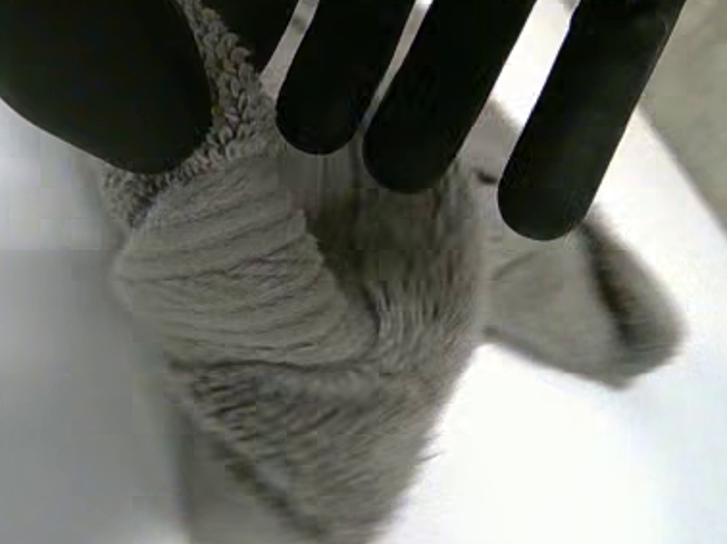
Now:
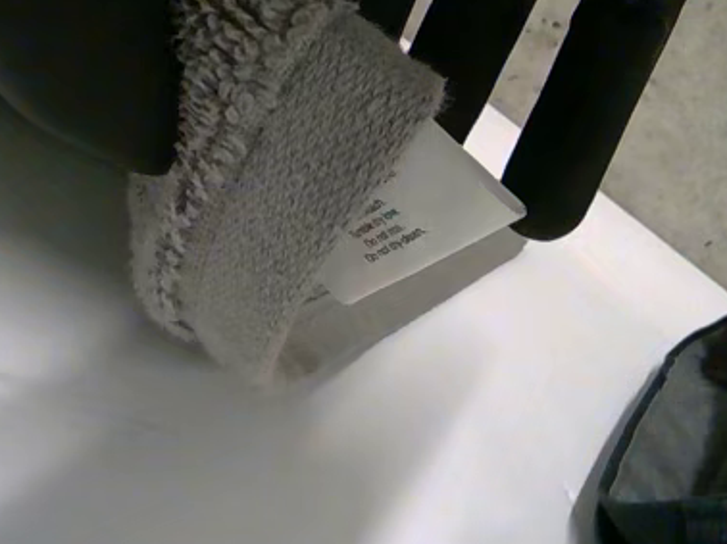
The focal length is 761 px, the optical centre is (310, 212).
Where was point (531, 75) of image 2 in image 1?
out of view
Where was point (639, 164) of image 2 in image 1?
out of view
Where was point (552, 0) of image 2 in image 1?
out of view
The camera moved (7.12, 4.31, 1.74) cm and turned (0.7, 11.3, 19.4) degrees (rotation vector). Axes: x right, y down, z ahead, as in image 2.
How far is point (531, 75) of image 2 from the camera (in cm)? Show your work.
Same point in image 1: out of view, so can't triangulate
Estimated depth ≈ 58.4 cm
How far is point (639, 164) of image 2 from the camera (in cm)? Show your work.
Same point in image 1: out of view, so can't triangulate
Estimated depth ≈ 55.7 cm
